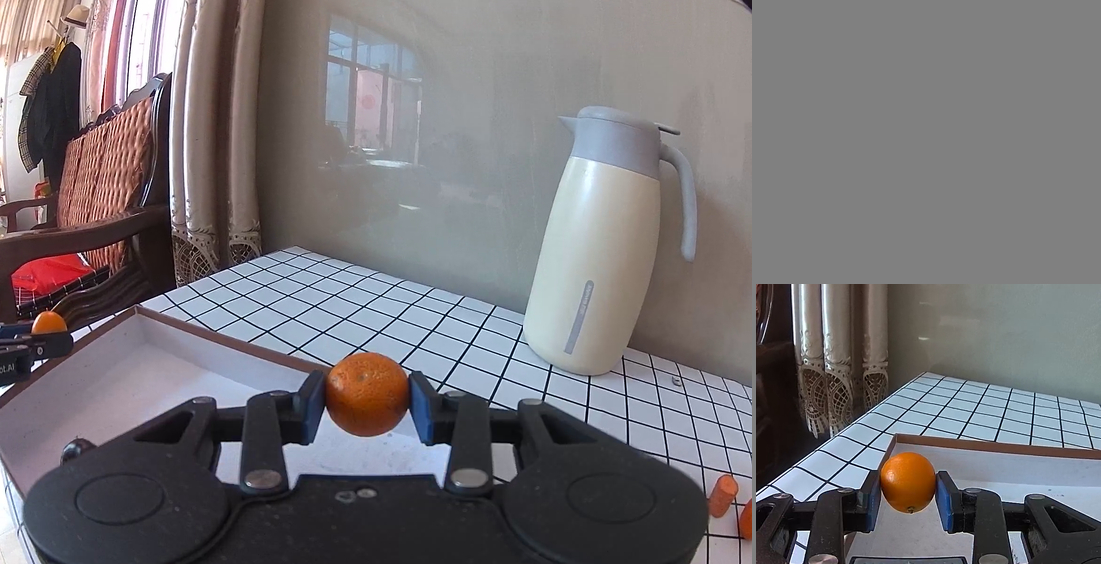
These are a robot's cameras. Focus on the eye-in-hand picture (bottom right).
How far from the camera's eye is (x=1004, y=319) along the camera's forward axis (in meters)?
0.548

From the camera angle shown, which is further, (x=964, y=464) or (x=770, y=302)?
(x=770, y=302)

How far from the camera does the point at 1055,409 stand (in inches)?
19.05

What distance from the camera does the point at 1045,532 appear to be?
0.074 metres

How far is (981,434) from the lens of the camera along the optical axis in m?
0.394

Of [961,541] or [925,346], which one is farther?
[925,346]

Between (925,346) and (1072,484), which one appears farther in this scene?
(925,346)

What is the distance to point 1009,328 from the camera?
55.2 cm

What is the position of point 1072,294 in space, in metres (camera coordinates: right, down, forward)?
(0.287, -0.246, 0.478)

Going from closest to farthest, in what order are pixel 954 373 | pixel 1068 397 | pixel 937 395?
1. pixel 937 395
2. pixel 1068 397
3. pixel 954 373

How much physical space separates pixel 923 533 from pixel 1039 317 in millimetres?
474

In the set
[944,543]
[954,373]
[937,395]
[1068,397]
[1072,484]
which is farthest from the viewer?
[954,373]

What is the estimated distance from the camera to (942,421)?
1.391 ft

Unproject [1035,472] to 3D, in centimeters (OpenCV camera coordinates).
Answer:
(11.1, 5.1, 28.3)

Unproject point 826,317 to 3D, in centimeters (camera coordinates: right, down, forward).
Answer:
(-19.7, -20.7, 51.3)

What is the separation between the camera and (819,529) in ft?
0.247

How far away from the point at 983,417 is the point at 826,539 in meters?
0.394

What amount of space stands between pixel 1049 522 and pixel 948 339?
22.35 inches

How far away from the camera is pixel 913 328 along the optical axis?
62.4 centimetres

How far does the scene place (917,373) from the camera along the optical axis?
66.2 centimetres

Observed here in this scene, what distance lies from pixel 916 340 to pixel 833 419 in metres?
0.252

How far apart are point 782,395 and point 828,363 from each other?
0.562ft

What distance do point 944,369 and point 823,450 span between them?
0.377 metres
